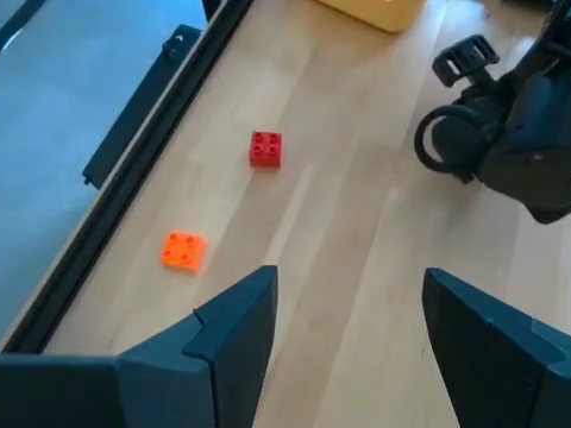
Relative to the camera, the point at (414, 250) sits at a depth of 15.1 inches.
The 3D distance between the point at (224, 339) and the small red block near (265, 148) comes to 14.0 inches.
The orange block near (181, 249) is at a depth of 14.5 inches.
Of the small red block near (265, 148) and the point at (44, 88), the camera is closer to the small red block near (265, 148).
